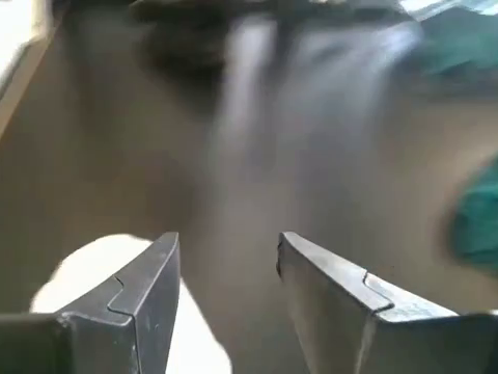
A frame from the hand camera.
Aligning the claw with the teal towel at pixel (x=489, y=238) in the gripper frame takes 0.212m to the right and 0.072m down.
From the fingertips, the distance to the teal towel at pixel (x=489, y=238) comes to 0.261m.
